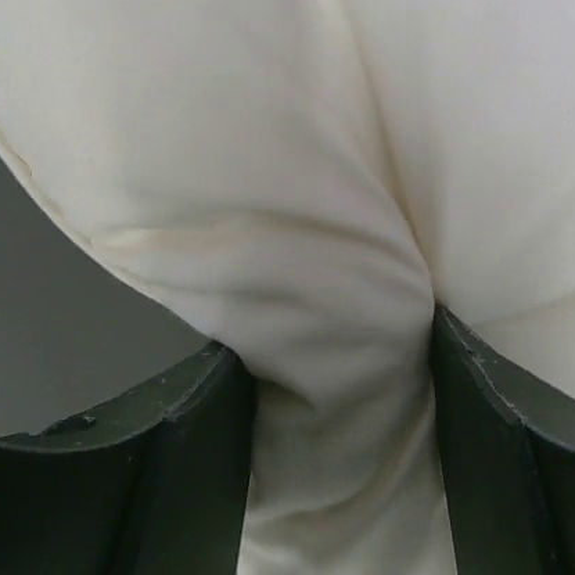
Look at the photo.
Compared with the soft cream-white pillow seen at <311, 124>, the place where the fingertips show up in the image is lower.
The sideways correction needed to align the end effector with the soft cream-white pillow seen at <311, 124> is 1 cm to the left.
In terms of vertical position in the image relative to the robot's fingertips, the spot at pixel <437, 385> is further down.
